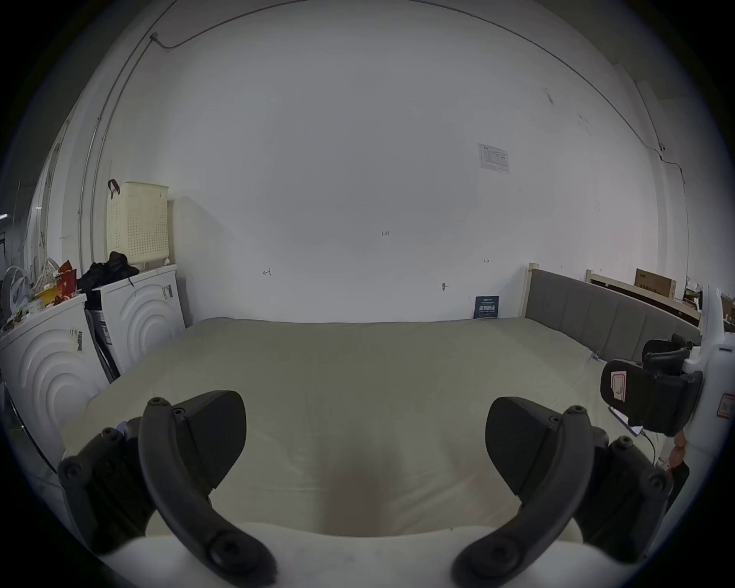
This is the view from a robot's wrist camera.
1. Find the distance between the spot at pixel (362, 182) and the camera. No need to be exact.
101 centimeters
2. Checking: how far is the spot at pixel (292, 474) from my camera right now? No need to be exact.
31 centimeters
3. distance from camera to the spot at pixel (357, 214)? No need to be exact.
105 centimeters
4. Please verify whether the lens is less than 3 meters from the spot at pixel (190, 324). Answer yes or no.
yes
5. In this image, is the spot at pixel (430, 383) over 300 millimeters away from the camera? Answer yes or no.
yes
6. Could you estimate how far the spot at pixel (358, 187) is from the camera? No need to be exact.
102 centimeters
